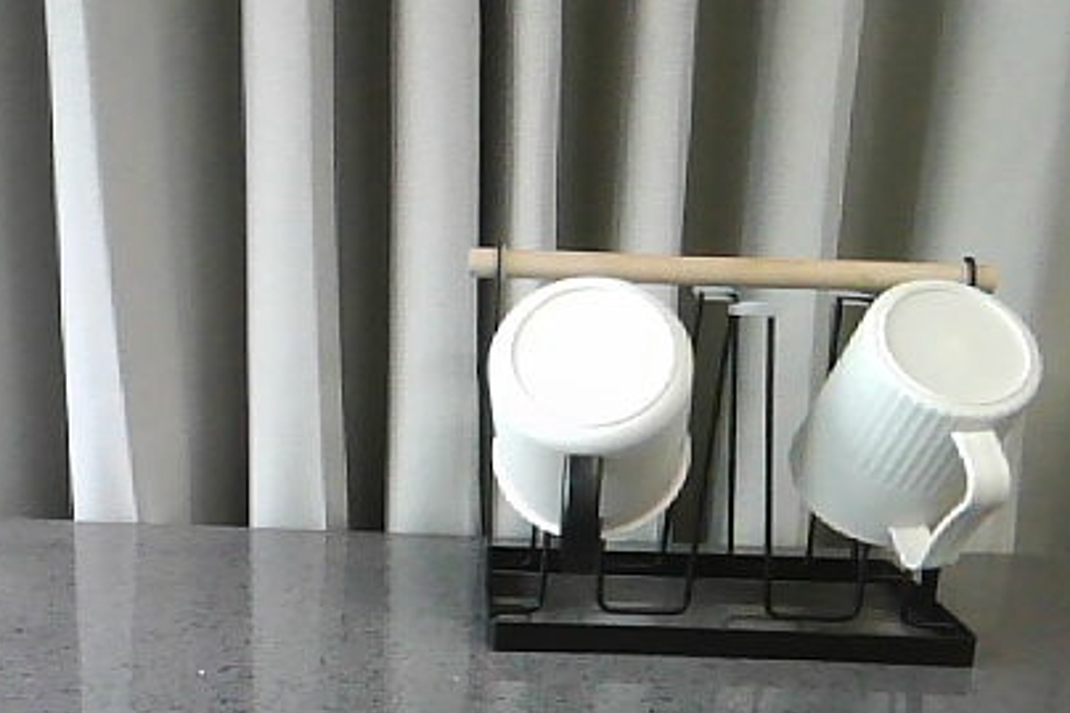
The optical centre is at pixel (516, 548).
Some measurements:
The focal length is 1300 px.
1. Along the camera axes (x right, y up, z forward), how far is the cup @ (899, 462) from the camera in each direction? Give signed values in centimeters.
(16.1, 3.6, 54.6)
